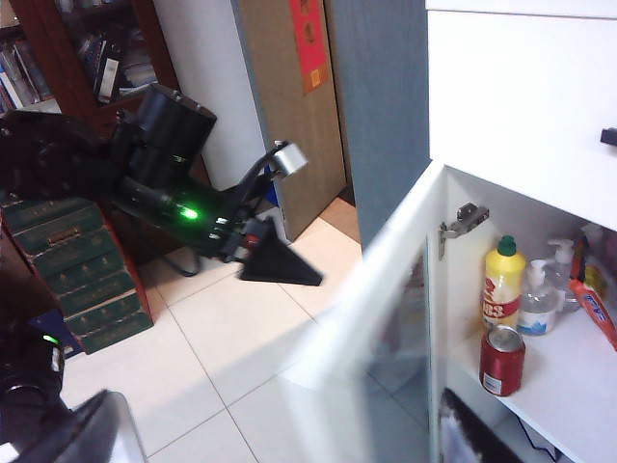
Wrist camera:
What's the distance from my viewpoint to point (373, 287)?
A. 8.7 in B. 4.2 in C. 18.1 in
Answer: C
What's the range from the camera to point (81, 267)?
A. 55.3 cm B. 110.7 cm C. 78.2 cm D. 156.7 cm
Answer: D
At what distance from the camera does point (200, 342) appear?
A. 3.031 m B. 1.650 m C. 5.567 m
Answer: B
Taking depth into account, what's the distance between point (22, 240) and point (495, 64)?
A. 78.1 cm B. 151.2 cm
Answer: B
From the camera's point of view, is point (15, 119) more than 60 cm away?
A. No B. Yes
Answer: A
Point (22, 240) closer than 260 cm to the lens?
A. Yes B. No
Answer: A
